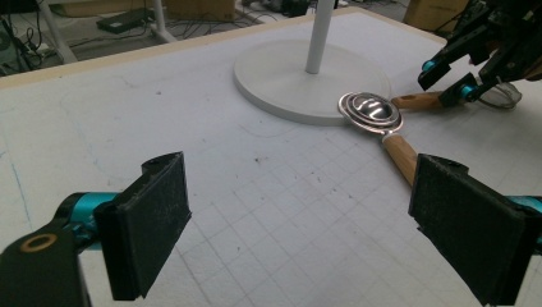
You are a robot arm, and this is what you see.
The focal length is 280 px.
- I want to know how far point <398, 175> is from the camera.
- About 261 millimeters
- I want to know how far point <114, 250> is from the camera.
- About 62 millimeters
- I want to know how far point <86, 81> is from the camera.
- About 327 millimeters
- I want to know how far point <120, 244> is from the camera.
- About 62 millimeters
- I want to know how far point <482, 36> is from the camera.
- About 316 millimeters
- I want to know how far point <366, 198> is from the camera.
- About 238 millimeters
